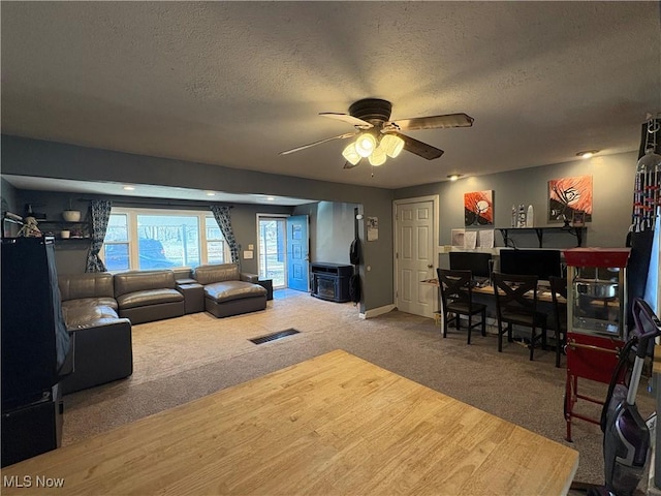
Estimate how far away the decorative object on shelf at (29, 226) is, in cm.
267.5
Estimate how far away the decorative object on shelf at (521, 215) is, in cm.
399.6
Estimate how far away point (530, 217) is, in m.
3.924
